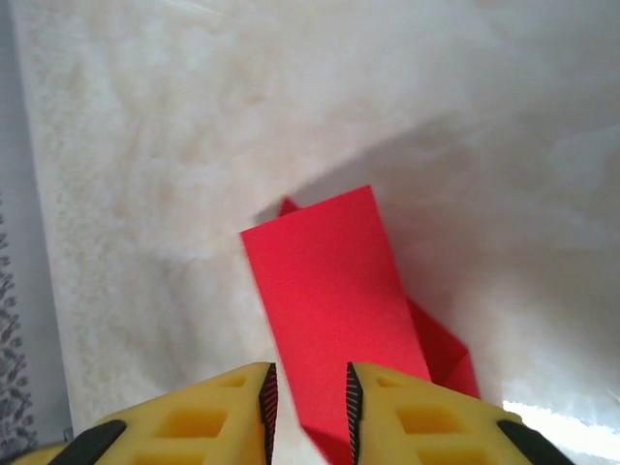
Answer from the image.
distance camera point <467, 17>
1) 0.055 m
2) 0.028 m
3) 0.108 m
3) 0.108 m

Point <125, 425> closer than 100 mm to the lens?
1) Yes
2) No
1) Yes

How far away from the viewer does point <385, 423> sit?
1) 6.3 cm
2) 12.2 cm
1) 6.3 cm

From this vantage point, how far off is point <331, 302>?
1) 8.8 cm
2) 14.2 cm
2) 14.2 cm

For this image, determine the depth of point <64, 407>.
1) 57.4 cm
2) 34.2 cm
1) 57.4 cm

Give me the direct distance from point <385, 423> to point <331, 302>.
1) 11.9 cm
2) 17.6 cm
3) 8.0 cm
3) 8.0 cm

